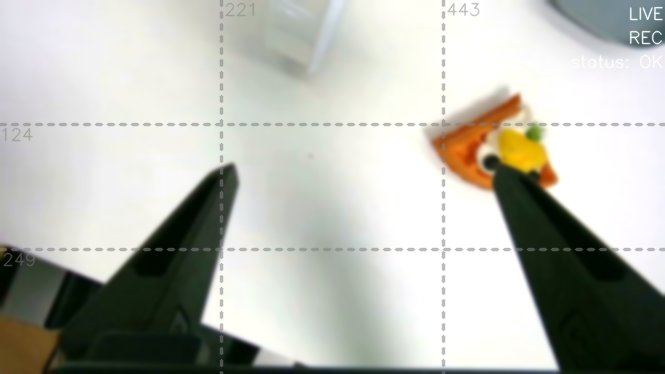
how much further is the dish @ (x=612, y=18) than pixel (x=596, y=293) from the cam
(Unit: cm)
22.8
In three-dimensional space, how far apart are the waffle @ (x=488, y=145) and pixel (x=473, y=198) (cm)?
7.0
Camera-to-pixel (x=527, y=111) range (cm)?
27.4
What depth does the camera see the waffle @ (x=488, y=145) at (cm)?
27.0
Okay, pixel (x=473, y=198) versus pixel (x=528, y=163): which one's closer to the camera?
pixel (x=528, y=163)
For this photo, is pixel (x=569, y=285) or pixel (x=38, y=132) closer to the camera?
pixel (x=569, y=285)
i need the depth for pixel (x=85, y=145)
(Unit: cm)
29.4
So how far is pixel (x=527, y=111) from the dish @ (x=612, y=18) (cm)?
12.7
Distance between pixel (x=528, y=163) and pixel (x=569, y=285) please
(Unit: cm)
21.4
